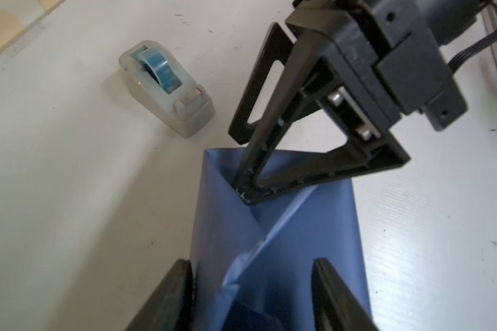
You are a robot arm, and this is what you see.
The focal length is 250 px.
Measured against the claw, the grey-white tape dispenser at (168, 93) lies left.
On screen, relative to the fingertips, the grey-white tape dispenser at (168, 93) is higher.
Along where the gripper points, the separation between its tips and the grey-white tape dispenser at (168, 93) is 21.1 centimetres.
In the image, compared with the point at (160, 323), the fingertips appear higher.
